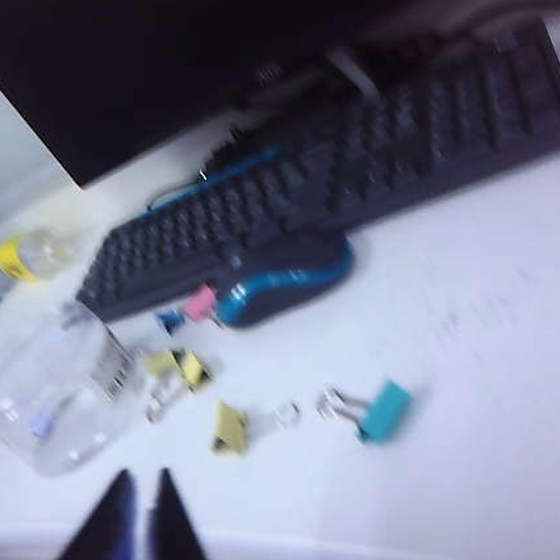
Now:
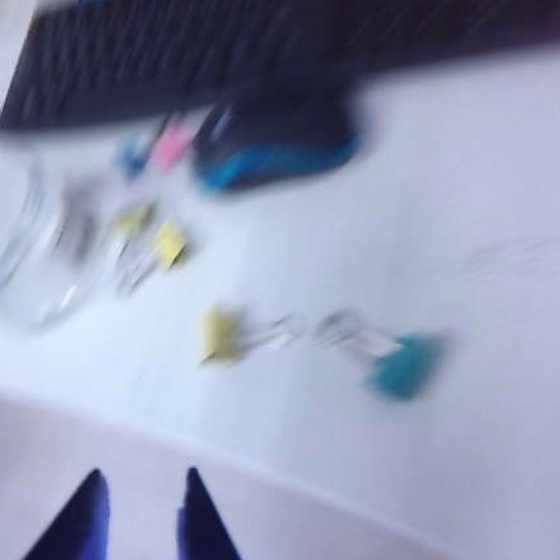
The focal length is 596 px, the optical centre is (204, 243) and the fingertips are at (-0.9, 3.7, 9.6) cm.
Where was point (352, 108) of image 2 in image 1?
[346, 241]
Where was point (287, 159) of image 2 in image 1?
[287, 280]
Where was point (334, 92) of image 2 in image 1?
[332, 232]
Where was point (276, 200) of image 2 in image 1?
[286, 321]
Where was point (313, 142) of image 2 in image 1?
[309, 263]
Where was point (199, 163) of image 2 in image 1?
[218, 299]
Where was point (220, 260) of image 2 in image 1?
[236, 374]
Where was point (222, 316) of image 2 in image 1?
[229, 408]
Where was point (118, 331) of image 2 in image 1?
[144, 448]
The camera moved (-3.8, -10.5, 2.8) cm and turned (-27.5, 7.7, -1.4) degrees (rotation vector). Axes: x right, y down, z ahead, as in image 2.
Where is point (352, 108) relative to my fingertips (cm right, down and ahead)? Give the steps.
Same point in image 1: (346, 241)
Lens distortion: small
Corrected for the turn = (346, 241) rotated by (27.5, -7.7, 1.4) degrees = (278, -63)
Disparity in y = -63 - 108 = -171 px
Pixels from centre = -63 - 243 = -306 px
Depth = (focal length * move down - pixels from centre * move ahead) / disparity = (596 * (-10.5) - (-306) * 2.8) / (-171) = (-6258 - (-856.8)) / (-171) = -5401.2 / (-171) = 31.6 cm
Right of the camera = (x - centre x) * depth / focal length = (352 - 204) * 31.6 / 596 = 7.8 cm
Down from the camera = (y - centre y) * depth / focal length = (108 - 243) * 31.6 / 596 = -7.2 cm
Offset = (right, down, depth) - fingertips = (7.8, -7.2, 31.6) - (-0.9, 3.7, 9.6) = (8.7, -10.9, 22.0) cm
Would the fingertips close on that exact spot? no
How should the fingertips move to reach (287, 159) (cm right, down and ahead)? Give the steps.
Same point in image 1: (287, 280)
Lens distortion: small
Corrected for the turn = (287, 280) rotated by (27.5, -7.7, 1.4) degrees = (211, -20)
Disparity in y = -20 - 159 = -179 px
Pixels from centre = -20 - 243 = -263 px
Depth = (focal length * move down - pixels from centre * move ahead) / disparity = (596 * (-10.5) - (-263) * 2.8) / (-179) = (-6258 - (-736.4)) / (-179) = -5521.6 / (-179) = 30.8 cm
Right of the camera = (x - centre x) * depth / focal length = (287 - 204) * 30.8 / 596 = 4.3 cm
Down from the camera = (y - centre y) * depth / focal length = (159 - 243) * 30.8 / 596 = -4.3 cm
Offset = (right, down, depth) - fingertips = (4.3, -4.3, 30.8) - (-0.9, 3.7, 9.6) = (5.2, -8.0, 21.2) cm
Would the fingertips close on that exact spot? no
